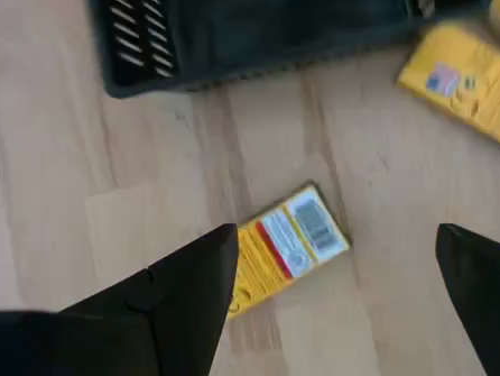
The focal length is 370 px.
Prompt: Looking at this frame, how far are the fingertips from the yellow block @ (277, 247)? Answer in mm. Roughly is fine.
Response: 80 mm

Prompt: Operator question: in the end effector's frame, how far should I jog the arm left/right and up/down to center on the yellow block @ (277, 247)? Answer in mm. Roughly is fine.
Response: left: 24 mm, then down: 42 mm

